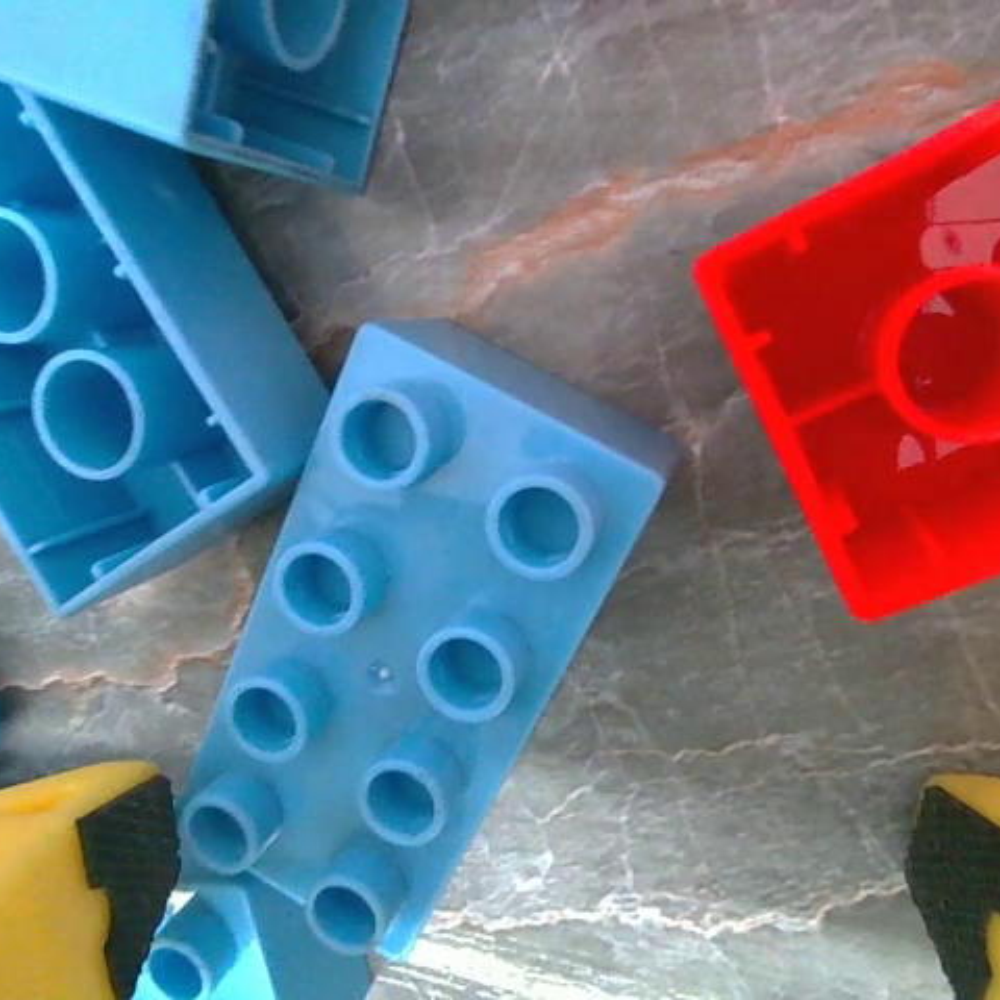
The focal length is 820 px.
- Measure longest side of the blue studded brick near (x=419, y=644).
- 0.065m
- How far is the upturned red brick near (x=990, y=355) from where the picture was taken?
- 0.075m
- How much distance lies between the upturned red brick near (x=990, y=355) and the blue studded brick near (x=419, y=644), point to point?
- 0.061m
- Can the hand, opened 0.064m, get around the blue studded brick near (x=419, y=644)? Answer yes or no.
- Yes
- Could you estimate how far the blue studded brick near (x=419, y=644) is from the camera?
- 0.081m
